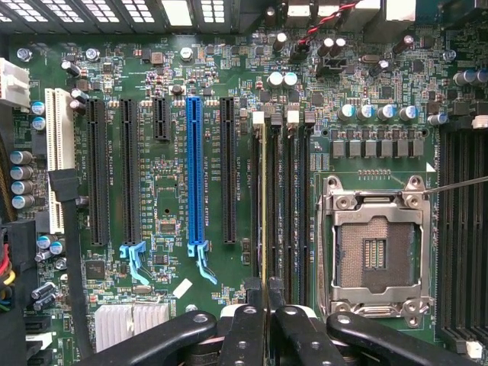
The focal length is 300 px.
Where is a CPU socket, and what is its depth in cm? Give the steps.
Location: (374, 235)
Opposite edges: (318, 252), (429, 251)
Size in the image = sqrt((429 - 318)^2 + (252 - 251)^2) = 111 px
Actual size: about 7.6 cm
Distance from the camera = focal length * actual size / size in the image = 300 * 7.6 / 111 = 20.5 cm
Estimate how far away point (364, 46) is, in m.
0.20
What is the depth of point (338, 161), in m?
0.20
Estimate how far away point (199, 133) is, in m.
0.19
